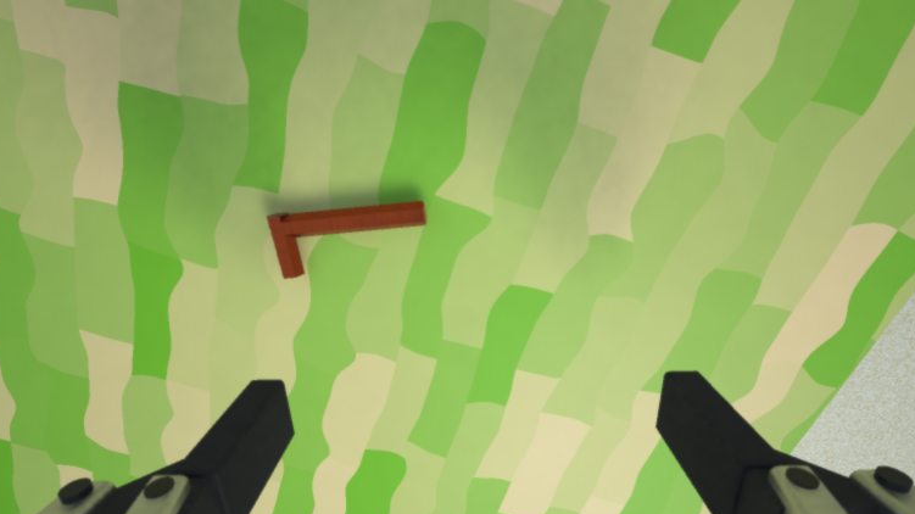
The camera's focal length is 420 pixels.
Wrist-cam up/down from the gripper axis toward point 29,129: Up.
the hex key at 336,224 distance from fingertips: 70 mm.
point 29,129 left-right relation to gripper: Left.
